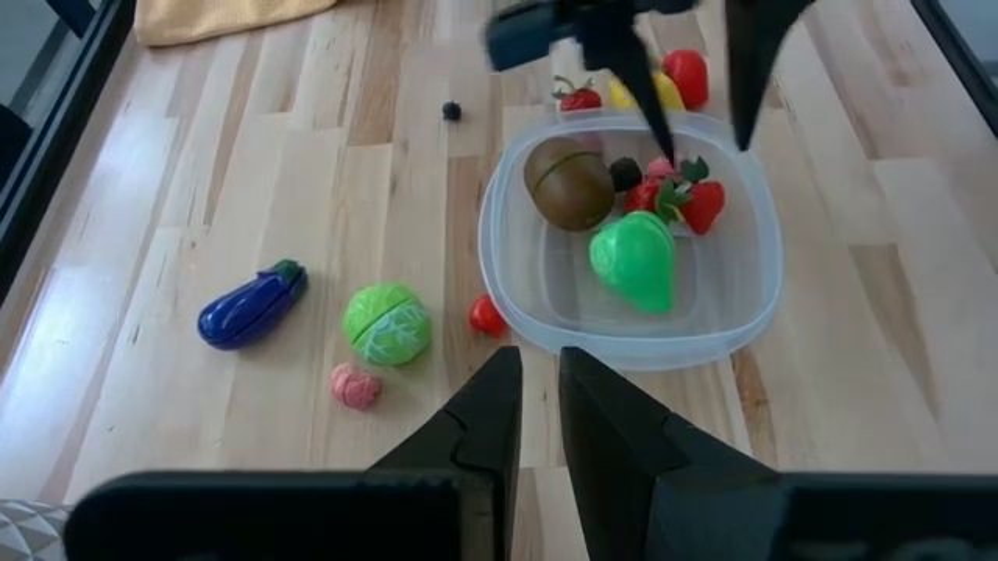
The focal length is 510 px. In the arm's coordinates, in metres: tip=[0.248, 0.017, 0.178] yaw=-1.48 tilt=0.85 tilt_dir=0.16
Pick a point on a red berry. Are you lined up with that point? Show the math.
Red berry: at (487, 317)
Going straight down, the gripper lands at: (551, 486)
Error right in the picture ≈ -0.036 m
Error up in the picture ≈ 0.098 m
Picture right, in the arm's axes = (cos(yaw), sin(yaw)) = (cos(-1.48), sin(-1.48)) = (0.091, -0.996)
Picture up, in the arm's axes = (-sin(yaw), cos(yaw)) = (0.996, 0.091)
Move = error right × picture right + error up × picture up = -0.036 × (0.091, -0.996) + 0.098 × (0.996, 0.091) = (0.094, 0.045) m
Goal = tip + move = (0.248, 0.017) + (0.094, 0.045) = (0.342, 0.062) m
Length of the move = √(0.094² + 0.045²) = 0.104 m
Lined up (within 0.02 m)? 0.104 ≥ 0.02, so no
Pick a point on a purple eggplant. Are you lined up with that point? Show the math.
Purple eggplant: at (250, 304)
Going straight down, the gripper lands at: (551, 486)
Error right in the picture ≈ -0.183 m
Error up in the picture ≈ 0.103 m
Picture right, in the arm's axes = (cos(yaw), sin(yaw)) = (cos(-1.48), sin(-1.48)) = (0.091, -0.996)
Picture up, in the arm's axes = (-sin(yaw), cos(yaw)) = (0.996, 0.091)
Move = error right × picture right + error up × picture up = -0.183 × (0.091, -0.996) + 0.103 × (0.996, 0.091) = (0.086, 0.192) m
Goal = tip + move = (0.248, 0.017) + (0.086, 0.192) = (0.334, 0.209) m
Length of the move = √(0.086² + 0.192²) = 0.210 m
Lined up (within 0.02 m)? 0.210 ≥ 0.02, so no
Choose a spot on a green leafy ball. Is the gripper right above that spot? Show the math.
Green leafy ball: at (387, 324)
Going straight down, the gripper lands at: (551, 486)
Error right in the picture ≈ -0.091 m
Error up in the picture ≈ 0.084 m
Picture right, in the arm's axes = (cos(yaw), sin(yaw)) = (cos(-1.48), sin(-1.48)) = (0.091, -0.996)
Picture up, in the arm's axes = (-sin(yaw), cos(yaw)) = (0.996, 0.091)
Move = error right × picture right + error up × picture up = -0.091 × (0.091, -0.996) + 0.084 × (0.996, 0.091) = (0.075, 0.098) m
Goal = tip + move = (0.248, 0.017) + (0.075, 0.098) = (0.323, 0.115) m
Length of the move = √(0.075² + 0.098²) = 0.123 m
Lined up (within 0.02 m)? 0.123 ≥ 0.02, so no
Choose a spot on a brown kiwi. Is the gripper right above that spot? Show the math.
Brown kiwi: at (566, 183)
Going straight down, the gripper lands at: (551, 486)
Error right in the picture ≈ 0.017 m
Error up in the picture ≈ 0.177 m
Picture right, in the arm's axes = (cos(yaw), sin(yaw)) = (cos(-1.48), sin(-1.48)) = (0.091, -0.996)
Picture up, in the arm's axes = (-sin(yaw), cos(yaw)) = (0.996, 0.091)
Move = error right × picture right + error up × picture up = 0.017 × (0.091, -0.996) + 0.177 × (0.996, 0.091) = (0.178, -0.001) m
Goal = tip + move = (0.248, 0.017) + (0.178, -0.001) = (0.426, 0.016) m
Length of the move = √(0.178² + (-0.001)²) = 0.178 m
Lined up (within 0.02 m)? 0.178 ≥ 0.02, so no
